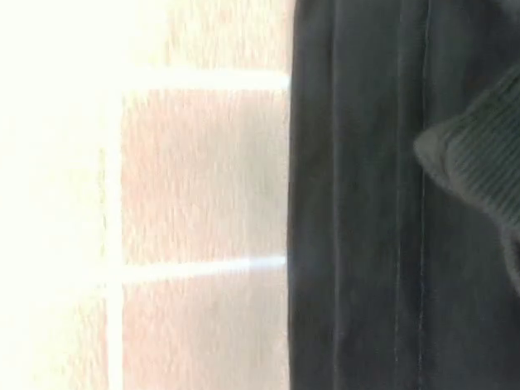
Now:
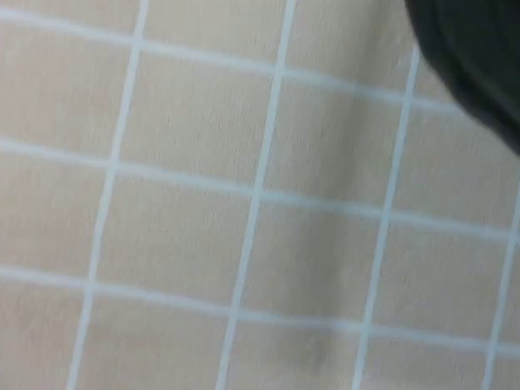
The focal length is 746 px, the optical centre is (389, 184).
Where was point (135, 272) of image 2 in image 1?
out of view
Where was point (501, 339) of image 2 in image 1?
out of view
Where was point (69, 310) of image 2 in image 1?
out of view
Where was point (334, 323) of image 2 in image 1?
out of view
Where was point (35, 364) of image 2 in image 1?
out of view
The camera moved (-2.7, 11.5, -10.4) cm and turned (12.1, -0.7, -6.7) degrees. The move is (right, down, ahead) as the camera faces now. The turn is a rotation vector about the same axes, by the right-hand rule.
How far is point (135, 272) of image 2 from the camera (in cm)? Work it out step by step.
In image 1: out of view, so can't triangulate
Depth by eye ≈ 25.2 cm
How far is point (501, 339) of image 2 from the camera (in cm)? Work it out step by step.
In image 1: out of view, so can't triangulate
Depth by eye ≈ 27.4 cm
